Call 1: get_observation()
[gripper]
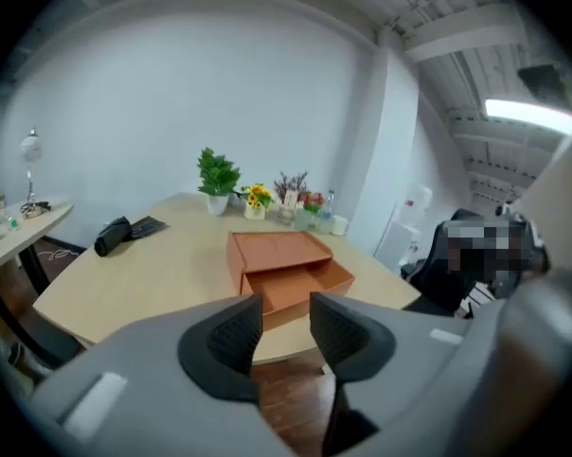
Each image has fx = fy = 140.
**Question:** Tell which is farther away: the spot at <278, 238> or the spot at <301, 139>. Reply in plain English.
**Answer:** The spot at <301, 139>, I'd say.

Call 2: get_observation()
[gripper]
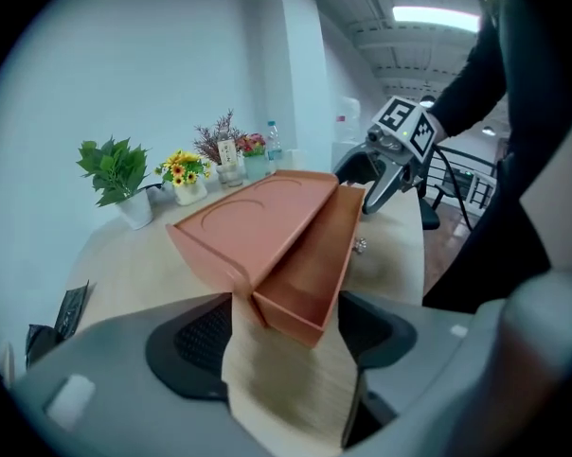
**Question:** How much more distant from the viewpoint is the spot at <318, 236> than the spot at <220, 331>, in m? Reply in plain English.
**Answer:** About 0.160 metres.

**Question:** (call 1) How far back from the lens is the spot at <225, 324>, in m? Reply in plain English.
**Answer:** Its depth is about 0.069 metres.

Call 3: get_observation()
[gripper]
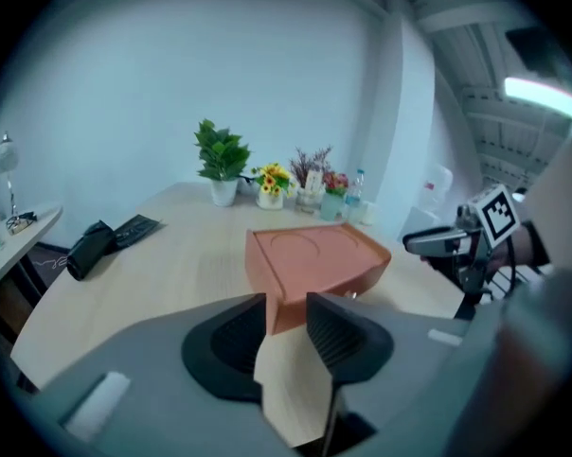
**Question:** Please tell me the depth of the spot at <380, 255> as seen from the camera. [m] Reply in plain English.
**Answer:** 0.251 metres, roughly.

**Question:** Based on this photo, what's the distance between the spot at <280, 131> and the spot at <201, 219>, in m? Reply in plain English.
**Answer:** Somewhere around 0.758 metres.

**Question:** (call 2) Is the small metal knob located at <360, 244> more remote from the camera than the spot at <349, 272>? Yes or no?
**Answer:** yes

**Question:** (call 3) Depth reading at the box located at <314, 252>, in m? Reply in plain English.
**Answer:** Close to 0.226 metres.

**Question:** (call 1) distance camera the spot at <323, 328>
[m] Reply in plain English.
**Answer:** It's roughly 0.091 metres from the lens.

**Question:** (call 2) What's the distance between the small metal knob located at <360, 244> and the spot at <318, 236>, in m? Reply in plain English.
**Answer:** Approximately 0.066 metres.

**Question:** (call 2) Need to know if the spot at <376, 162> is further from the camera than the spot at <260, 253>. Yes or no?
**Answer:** yes

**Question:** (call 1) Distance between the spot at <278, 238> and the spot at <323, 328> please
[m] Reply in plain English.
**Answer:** 0.306 metres

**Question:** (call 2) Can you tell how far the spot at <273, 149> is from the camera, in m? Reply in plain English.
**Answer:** I'd estimate 0.562 metres.

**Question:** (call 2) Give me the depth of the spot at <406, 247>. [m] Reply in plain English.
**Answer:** 0.191 metres or so.

